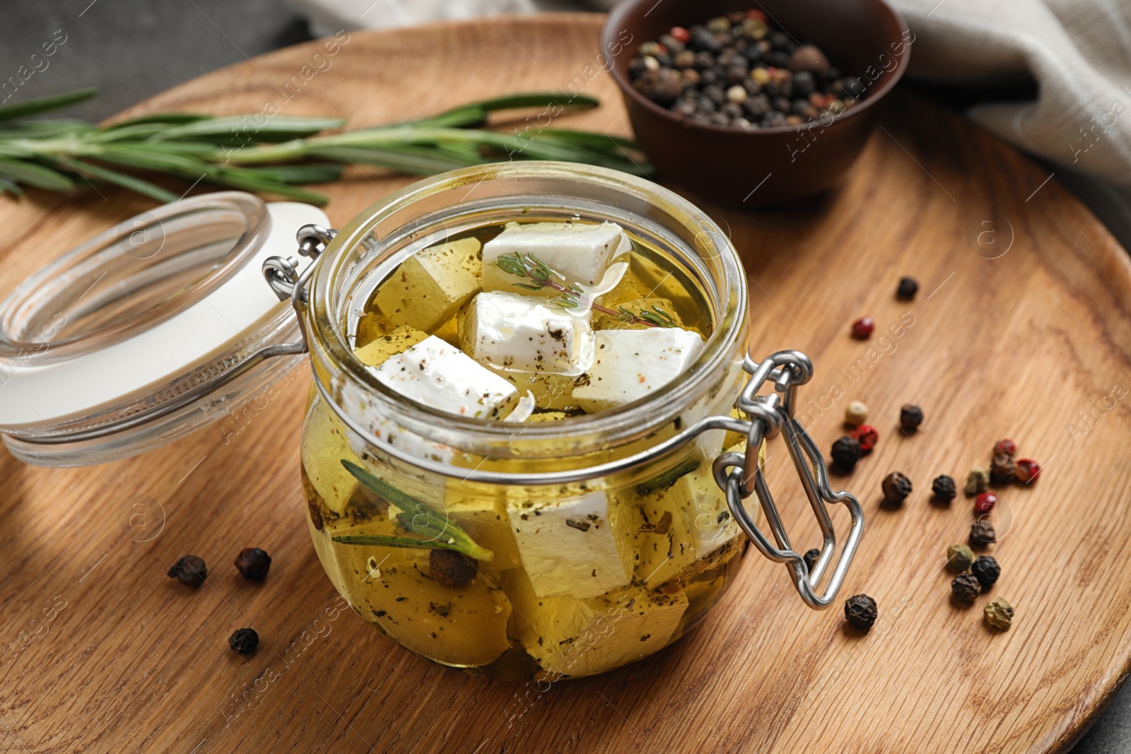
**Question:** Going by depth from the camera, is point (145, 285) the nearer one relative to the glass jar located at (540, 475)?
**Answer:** no

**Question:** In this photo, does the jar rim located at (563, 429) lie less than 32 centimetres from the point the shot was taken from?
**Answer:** yes

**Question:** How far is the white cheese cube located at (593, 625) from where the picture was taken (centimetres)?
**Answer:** Its depth is about 27.3 centimetres.

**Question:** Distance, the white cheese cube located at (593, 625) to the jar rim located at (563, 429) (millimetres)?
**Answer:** It comes to 42 millimetres.

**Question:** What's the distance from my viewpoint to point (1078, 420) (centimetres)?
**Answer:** It's 35.2 centimetres away.

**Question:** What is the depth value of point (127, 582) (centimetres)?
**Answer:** 32.8 centimetres or so.

